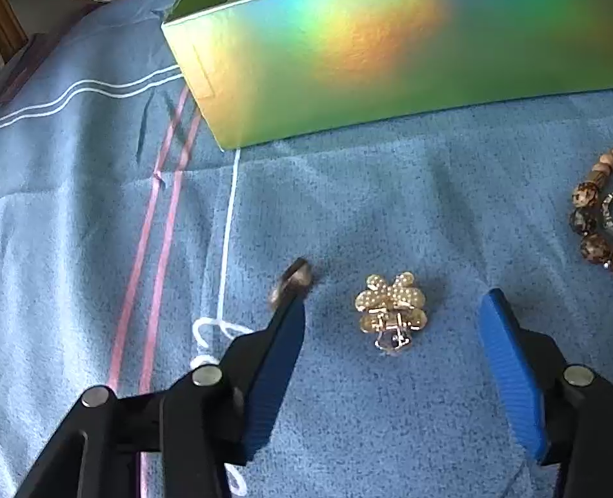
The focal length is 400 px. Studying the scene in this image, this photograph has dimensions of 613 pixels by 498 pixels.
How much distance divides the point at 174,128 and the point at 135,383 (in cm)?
14.1

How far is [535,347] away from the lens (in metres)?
0.08

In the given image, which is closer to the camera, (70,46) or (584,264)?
(584,264)

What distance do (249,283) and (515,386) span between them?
101 mm

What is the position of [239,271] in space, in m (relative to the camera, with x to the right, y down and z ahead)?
(-0.027, 0.009, 0.154)

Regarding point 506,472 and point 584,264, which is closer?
point 506,472

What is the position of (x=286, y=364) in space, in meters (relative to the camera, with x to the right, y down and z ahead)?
(-0.006, 0.030, 0.100)

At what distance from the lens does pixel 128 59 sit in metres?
0.28

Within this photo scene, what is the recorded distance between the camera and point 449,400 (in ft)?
0.36

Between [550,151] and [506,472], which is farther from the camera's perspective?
[550,151]

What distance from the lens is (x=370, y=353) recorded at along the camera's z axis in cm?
12.6

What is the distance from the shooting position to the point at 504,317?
0.09 meters

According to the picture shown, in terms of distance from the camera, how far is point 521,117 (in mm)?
156

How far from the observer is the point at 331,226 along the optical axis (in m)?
0.15

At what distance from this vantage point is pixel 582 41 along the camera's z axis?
127 mm

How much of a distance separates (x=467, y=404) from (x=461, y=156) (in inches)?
3.98

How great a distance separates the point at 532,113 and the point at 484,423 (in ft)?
0.46

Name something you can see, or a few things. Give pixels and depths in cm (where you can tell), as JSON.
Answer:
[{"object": "small ring", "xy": [294, 279]}, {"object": "gold pearl hair clip", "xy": [391, 309], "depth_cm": 11.8}]
